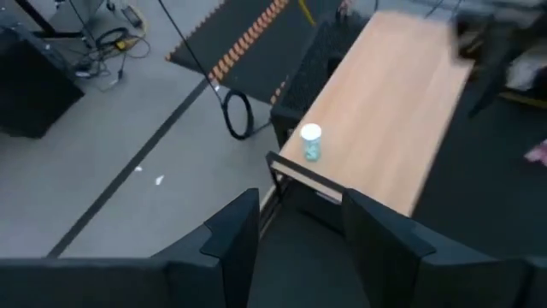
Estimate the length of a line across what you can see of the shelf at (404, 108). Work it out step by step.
Actual size ≈ 19.7 cm
Endpoints: (332, 74), (446, 128)
Apparent size = √((446 - 332)² + (128 - 74)²) = 126 px
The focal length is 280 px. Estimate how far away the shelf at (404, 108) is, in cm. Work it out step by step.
Depth = focal length · actual size / apparent size = 280 · 19.7 / 126 = 43.8 cm
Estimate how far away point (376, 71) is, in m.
0.47
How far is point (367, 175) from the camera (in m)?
0.38
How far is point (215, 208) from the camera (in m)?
1.47
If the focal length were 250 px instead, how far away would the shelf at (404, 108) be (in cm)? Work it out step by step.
Depth = focal length · actual size / apparent size = 250 · 19.7 / 126 = 39.1 cm
